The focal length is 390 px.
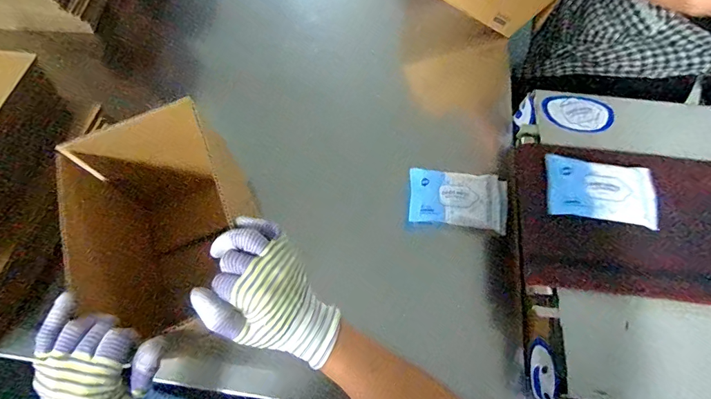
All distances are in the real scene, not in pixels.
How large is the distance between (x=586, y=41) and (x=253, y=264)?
87.8 cm

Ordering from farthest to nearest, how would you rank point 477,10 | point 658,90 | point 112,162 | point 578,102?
point 658,90 > point 477,10 > point 578,102 > point 112,162

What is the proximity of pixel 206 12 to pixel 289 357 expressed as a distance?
93.3 centimetres

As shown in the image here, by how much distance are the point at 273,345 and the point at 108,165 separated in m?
0.30

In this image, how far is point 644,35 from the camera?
0.80 meters

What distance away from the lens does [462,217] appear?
1.898 ft

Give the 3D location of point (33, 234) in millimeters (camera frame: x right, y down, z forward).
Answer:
(-444, 48, 521)

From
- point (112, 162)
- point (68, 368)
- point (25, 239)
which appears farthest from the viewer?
point (25, 239)

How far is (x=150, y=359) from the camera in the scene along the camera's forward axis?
1.089 feet

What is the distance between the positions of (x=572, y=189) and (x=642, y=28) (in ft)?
1.73

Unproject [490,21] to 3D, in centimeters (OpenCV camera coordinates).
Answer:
(25.6, -33.9, 74.0)

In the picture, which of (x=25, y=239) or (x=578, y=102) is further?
(x=578, y=102)

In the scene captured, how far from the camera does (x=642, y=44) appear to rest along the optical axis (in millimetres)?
795

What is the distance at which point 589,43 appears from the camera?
2.770 ft

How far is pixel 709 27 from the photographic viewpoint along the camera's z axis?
75.5cm

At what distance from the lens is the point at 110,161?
45.9 cm

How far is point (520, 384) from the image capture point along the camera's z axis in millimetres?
542

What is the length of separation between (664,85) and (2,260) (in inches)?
46.21

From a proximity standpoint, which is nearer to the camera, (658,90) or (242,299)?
(242,299)

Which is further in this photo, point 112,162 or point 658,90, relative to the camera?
point 658,90

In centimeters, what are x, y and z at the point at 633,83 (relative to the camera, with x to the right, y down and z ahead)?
(56.1, -23.4, 79.7)

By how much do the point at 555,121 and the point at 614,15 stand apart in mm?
450

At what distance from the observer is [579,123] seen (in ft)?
1.95
